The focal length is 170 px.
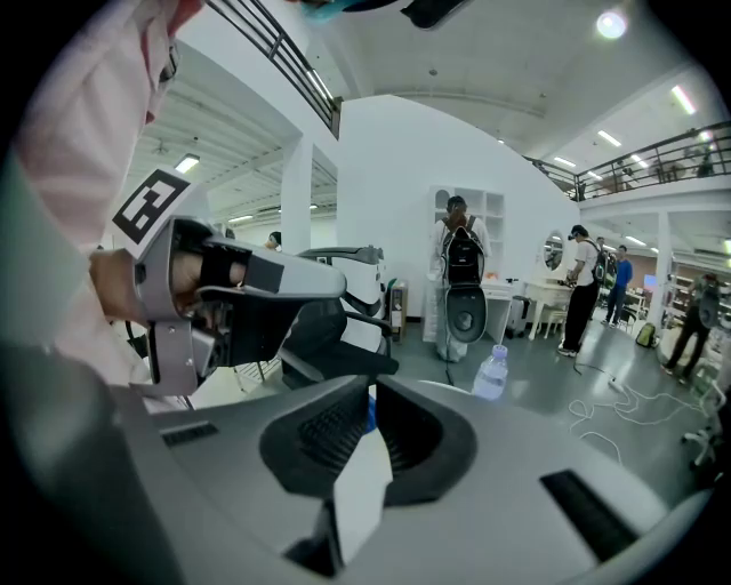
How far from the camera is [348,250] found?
1124 mm

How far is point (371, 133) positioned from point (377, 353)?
2.778m

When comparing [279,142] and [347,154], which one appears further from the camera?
[347,154]

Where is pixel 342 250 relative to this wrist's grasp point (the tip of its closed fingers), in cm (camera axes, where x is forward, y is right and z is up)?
(101.8, -20.4, 31.3)

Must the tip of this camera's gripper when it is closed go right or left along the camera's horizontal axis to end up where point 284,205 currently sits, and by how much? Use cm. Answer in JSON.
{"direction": "left", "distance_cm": 89.5}

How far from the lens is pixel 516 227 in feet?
6.006

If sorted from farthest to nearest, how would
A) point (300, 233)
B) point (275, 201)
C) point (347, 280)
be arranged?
point (275, 201) → point (300, 233) → point (347, 280)

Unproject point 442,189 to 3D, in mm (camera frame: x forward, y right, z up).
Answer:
(1813, 828, 1207)

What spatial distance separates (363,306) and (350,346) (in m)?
0.284

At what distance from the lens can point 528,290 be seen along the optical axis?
1.919m

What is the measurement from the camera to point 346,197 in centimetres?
220.9

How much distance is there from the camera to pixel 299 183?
4.819ft

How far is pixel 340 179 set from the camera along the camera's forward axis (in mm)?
2172

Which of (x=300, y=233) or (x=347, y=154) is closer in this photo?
(x=300, y=233)

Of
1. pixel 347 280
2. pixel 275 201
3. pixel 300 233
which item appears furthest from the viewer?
pixel 275 201

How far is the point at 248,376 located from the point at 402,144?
3253 mm

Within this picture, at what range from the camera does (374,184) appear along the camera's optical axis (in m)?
2.101

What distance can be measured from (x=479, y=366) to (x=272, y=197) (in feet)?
17.061

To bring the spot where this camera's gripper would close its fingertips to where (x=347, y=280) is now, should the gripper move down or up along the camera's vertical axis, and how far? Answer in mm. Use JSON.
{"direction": "up", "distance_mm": 112}

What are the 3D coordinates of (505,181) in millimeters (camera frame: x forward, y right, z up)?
(1732, 1764, 1452)

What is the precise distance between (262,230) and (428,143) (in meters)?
5.006

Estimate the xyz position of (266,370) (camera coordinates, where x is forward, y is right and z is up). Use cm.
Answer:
(135.1, -98.6, -75.1)

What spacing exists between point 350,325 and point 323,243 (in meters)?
3.920

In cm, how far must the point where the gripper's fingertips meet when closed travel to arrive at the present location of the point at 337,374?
82.1

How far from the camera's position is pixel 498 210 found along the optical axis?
1.757 meters

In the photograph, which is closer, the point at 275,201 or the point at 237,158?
the point at 237,158

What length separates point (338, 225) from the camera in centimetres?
231.1
